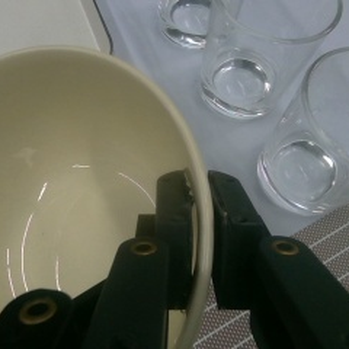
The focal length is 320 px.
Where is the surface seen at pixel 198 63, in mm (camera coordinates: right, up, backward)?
(19, 91, -260)

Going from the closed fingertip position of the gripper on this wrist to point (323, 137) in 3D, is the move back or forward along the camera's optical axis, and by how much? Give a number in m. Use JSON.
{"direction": "forward", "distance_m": 0.029}

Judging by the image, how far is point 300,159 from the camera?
0.629 feet

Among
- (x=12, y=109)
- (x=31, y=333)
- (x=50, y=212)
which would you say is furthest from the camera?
(x=50, y=212)

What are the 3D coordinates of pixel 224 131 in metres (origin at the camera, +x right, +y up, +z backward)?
(0.037, 0.032, -0.237)

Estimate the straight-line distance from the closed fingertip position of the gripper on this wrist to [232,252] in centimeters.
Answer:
3.7

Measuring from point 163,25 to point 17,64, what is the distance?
6.41 inches

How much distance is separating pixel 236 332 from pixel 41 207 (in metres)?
0.13

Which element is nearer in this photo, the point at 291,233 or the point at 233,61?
the point at 233,61

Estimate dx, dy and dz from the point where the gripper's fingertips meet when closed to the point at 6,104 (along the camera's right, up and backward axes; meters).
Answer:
(-0.085, 0.042, -0.033)

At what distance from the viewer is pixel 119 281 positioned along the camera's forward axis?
0.06 meters

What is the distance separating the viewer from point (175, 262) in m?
0.08

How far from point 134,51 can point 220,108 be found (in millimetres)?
87

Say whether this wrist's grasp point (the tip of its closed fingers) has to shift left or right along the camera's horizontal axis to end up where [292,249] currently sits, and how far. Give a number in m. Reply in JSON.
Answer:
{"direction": "right", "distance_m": 0.021}

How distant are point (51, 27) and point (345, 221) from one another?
0.887 ft

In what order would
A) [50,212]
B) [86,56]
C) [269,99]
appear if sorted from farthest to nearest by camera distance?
[269,99], [50,212], [86,56]

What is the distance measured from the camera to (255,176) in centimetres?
22.6

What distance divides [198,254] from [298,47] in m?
0.14

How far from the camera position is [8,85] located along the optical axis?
0.14m

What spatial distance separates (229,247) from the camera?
0.08 metres

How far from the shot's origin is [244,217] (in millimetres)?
80

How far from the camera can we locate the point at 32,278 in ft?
0.54

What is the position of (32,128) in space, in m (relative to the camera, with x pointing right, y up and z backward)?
(-0.074, 0.024, -0.161)

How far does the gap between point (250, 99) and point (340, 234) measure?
0.364 ft

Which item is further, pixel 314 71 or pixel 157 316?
pixel 314 71

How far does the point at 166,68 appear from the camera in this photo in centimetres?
25.4

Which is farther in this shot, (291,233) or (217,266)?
(291,233)
